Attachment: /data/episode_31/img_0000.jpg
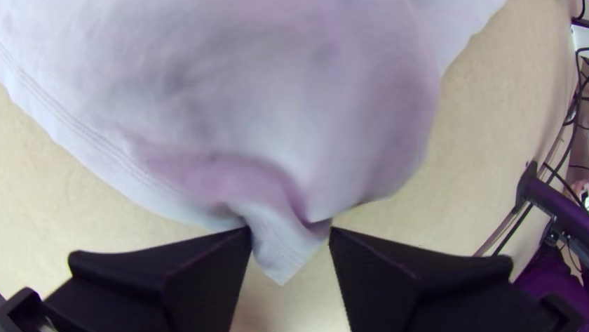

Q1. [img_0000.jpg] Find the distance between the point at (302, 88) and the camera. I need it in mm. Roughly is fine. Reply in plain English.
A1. 93 mm from the camera.

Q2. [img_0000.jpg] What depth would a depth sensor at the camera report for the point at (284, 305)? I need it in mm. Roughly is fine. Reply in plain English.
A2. Its depth is about 145 mm.

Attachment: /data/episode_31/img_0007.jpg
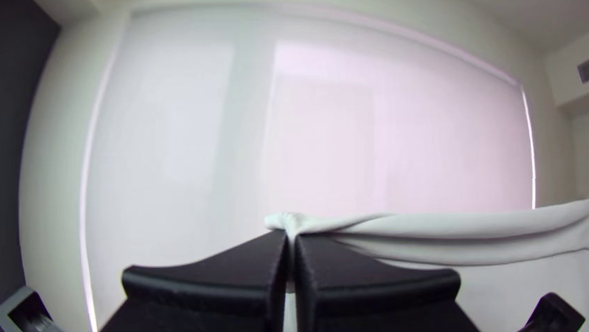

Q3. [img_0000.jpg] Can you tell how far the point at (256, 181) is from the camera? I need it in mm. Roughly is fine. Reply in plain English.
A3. Depth: 98 mm.

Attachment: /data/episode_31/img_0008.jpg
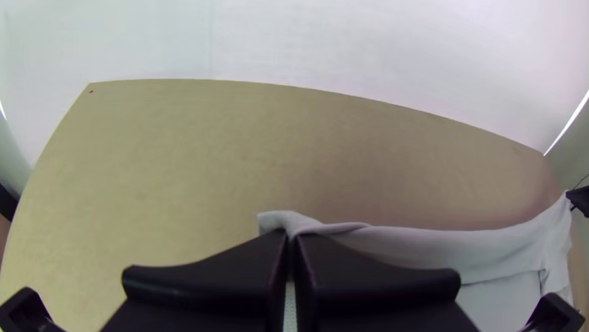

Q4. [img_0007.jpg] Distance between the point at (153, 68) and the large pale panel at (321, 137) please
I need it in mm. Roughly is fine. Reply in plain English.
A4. Roughly 592 mm in a straight line.

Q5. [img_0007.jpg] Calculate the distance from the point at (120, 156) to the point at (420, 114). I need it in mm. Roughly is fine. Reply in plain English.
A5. ~940 mm

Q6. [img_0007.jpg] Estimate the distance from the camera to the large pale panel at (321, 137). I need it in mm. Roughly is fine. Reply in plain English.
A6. Around 648 mm.

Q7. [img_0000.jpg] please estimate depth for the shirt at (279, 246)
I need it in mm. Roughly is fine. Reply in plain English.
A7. Close to 110 mm.

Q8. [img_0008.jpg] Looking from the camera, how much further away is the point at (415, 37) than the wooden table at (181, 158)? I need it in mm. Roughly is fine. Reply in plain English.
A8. Looks like 71 mm.

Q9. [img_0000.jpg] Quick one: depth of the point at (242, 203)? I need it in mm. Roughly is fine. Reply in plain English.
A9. I'd estimate 96 mm.

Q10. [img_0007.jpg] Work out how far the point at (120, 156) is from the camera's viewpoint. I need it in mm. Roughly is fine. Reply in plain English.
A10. I'd say 616 mm.

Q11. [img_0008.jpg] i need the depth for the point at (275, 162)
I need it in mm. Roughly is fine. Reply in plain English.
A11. Depth: 243 mm.

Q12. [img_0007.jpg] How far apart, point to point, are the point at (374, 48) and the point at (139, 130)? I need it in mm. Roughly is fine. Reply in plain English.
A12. About 777 mm.

